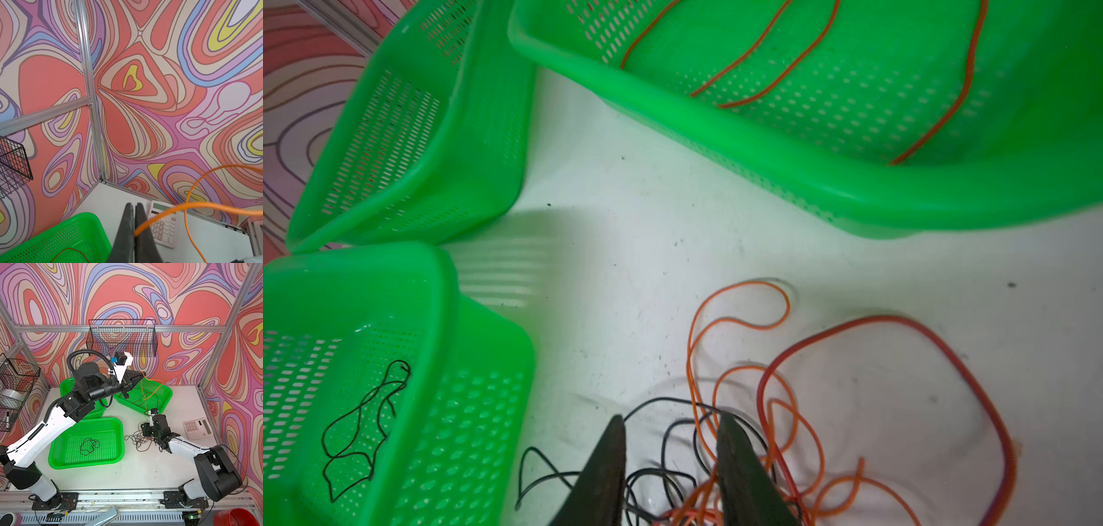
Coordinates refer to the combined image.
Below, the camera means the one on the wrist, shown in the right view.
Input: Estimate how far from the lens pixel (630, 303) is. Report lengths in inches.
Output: approximately 8.6in
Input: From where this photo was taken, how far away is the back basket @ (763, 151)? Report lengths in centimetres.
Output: approximately 10.3cm
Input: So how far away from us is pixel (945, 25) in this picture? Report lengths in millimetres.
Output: approximately 183mm
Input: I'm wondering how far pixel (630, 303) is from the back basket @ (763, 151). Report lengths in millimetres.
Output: approximately 145mm
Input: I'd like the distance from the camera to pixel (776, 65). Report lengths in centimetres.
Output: approximately 22.8cm
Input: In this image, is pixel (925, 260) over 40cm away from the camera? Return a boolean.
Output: false
